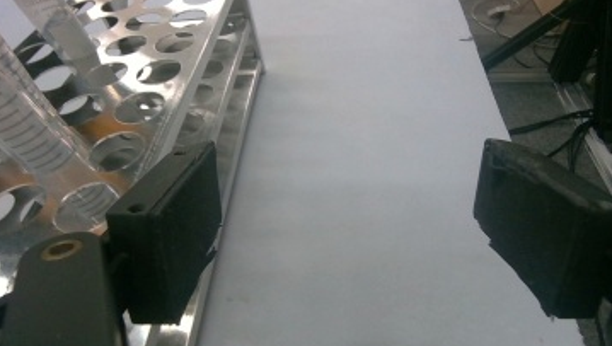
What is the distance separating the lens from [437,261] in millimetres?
170

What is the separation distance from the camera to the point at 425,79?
0.260 meters

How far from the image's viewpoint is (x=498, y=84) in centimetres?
134.6

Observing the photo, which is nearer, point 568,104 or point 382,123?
point 382,123

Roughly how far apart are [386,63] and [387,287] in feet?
0.576

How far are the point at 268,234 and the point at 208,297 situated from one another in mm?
40

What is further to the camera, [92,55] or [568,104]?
[568,104]

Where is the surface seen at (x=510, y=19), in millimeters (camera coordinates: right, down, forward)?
(913, -685, 1594)

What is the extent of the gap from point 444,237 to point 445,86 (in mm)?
123

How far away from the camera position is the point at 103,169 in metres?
0.123

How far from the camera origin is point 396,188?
20.0 centimetres

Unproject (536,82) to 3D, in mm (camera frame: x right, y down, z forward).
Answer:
(860, -337, 1335)

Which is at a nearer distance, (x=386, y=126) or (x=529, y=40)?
(x=386, y=126)

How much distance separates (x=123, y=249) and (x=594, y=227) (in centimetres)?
8.7

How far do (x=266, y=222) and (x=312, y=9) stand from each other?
0.763ft

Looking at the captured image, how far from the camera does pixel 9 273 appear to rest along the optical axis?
3.84 inches

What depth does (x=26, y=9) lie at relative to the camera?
0.159 metres

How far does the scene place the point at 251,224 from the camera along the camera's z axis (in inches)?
7.65

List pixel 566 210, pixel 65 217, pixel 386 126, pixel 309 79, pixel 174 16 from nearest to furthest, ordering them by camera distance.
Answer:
pixel 566 210
pixel 65 217
pixel 174 16
pixel 386 126
pixel 309 79

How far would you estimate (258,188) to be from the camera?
21.0 centimetres

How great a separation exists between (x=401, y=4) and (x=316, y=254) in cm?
26.1

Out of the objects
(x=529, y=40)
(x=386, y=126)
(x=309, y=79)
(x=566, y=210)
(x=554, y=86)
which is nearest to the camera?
(x=566, y=210)

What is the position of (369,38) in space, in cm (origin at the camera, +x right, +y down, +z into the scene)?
(5.2, -11.1, 30.2)
